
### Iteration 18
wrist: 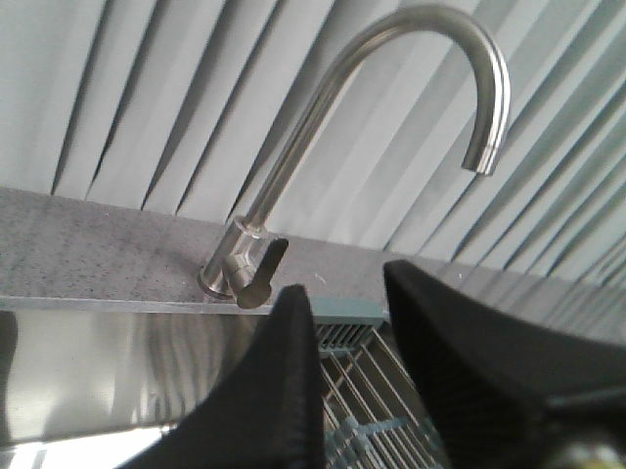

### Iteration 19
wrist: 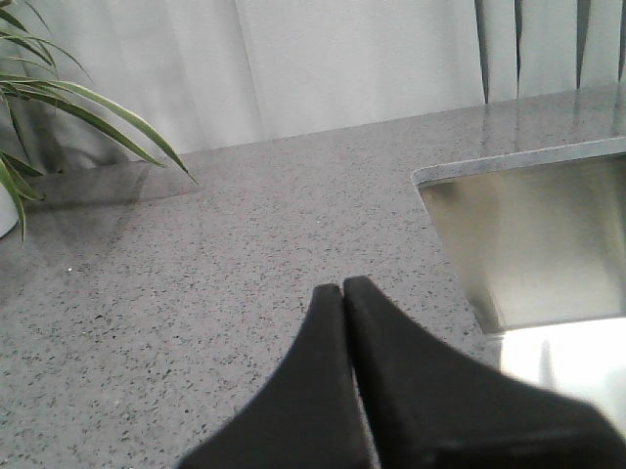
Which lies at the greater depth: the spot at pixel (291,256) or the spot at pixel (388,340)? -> the spot at pixel (291,256)
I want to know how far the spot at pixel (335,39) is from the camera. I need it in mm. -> 603 mm
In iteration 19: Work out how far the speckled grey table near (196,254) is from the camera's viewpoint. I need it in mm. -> 379 mm
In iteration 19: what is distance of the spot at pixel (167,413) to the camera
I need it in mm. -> 235 mm
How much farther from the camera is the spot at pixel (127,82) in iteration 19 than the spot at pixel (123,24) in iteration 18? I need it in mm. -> 139 mm
